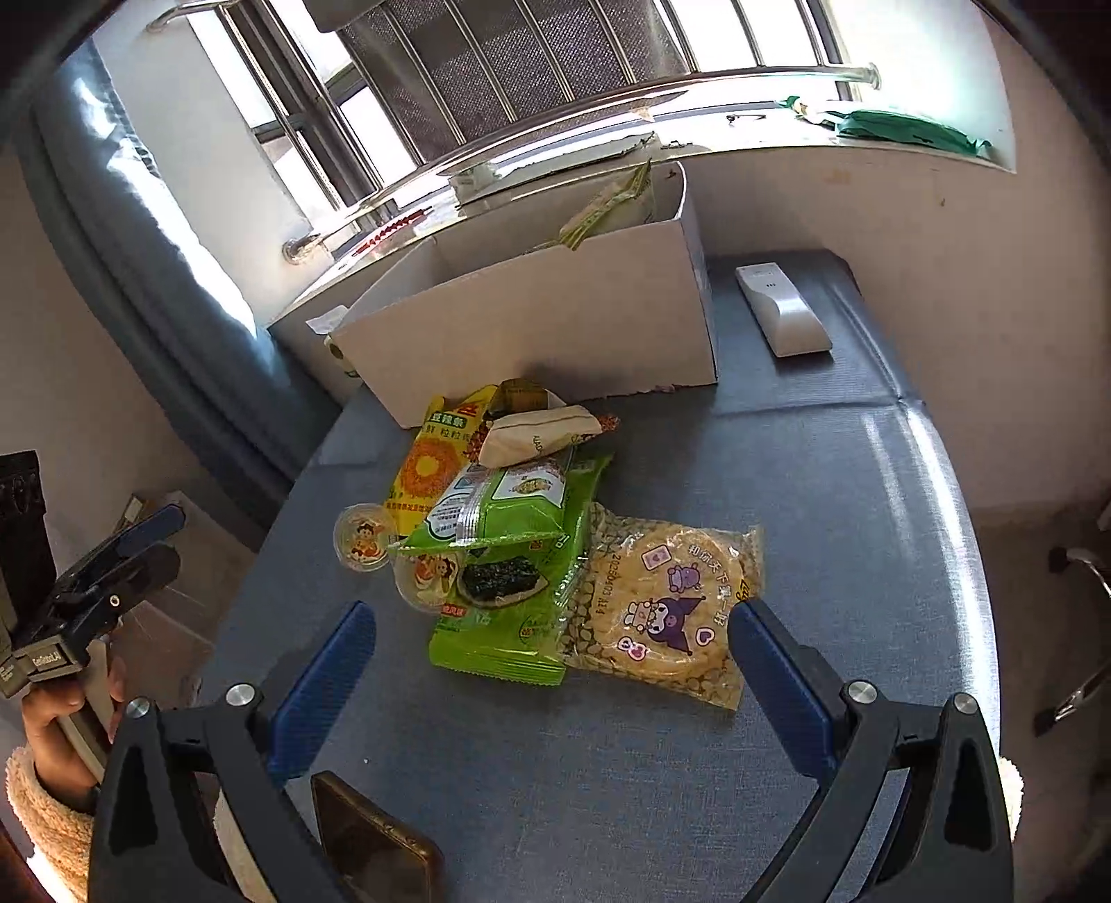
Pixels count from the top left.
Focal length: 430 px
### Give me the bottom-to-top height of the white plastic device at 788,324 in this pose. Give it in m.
0.027

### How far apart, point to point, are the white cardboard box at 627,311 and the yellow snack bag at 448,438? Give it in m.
0.157

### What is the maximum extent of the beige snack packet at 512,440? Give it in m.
0.063

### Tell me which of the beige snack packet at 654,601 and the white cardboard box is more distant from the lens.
white cardboard box

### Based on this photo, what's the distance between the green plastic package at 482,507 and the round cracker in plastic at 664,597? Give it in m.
0.091

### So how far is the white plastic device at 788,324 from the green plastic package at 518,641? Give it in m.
0.267

